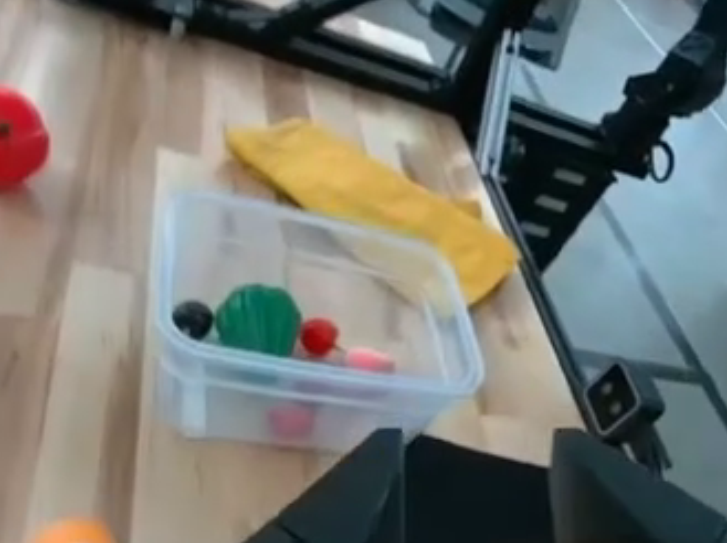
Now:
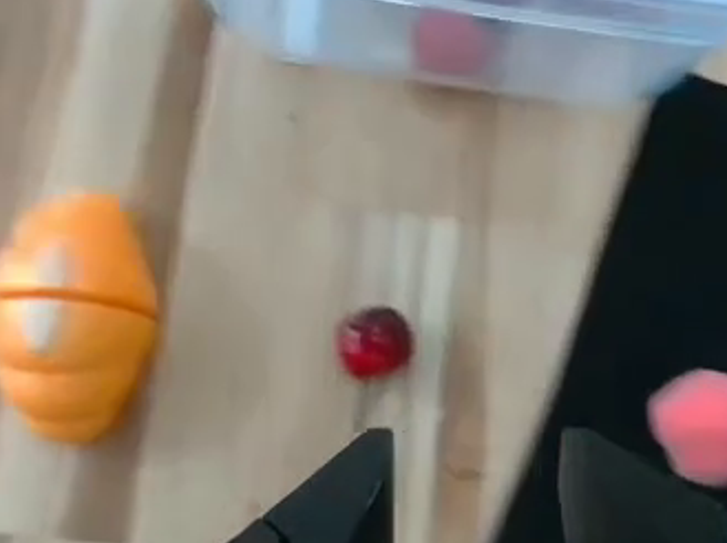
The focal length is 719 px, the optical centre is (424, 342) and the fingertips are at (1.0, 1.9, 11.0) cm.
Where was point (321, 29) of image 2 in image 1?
[208, 417]
